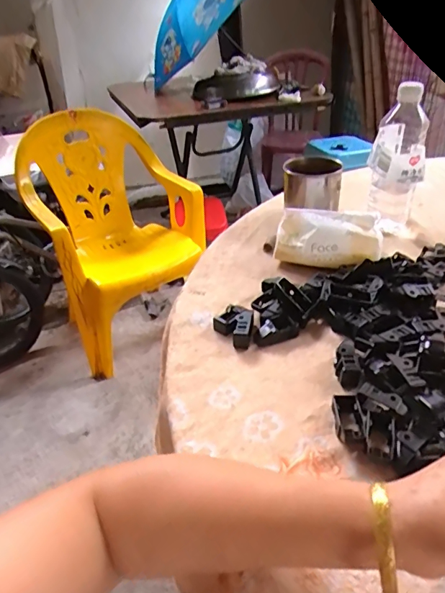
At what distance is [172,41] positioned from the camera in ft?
6.925

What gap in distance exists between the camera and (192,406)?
0.424 metres

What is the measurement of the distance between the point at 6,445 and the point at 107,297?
0.551 meters

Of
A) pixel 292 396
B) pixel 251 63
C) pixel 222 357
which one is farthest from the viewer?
pixel 251 63

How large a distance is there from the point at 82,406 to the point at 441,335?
4.054ft

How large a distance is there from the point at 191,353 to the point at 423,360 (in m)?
0.236

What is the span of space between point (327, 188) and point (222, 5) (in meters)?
1.516

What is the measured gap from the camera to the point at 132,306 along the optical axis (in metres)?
1.827

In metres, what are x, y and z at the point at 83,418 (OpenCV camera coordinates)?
(-0.452, 0.398, 1.431)

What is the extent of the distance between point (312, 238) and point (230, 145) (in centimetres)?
238.8

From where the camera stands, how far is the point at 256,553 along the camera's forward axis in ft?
0.889

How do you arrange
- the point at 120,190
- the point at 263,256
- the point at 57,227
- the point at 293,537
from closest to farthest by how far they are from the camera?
the point at 293,537, the point at 263,256, the point at 57,227, the point at 120,190

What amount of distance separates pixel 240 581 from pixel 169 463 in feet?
0.295

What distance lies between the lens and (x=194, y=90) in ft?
7.001

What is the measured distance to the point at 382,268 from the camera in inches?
21.73

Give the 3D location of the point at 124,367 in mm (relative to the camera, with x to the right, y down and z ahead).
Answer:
(-357, 257, 1592)

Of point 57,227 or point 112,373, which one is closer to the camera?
point 57,227

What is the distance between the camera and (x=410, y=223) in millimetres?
695

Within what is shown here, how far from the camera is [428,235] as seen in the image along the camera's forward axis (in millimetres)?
668

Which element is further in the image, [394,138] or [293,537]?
[394,138]

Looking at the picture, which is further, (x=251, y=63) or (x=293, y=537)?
(x=251, y=63)

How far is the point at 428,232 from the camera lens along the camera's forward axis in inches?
26.71

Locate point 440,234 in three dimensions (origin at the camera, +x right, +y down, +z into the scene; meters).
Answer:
(0.331, -0.094, 0.667)
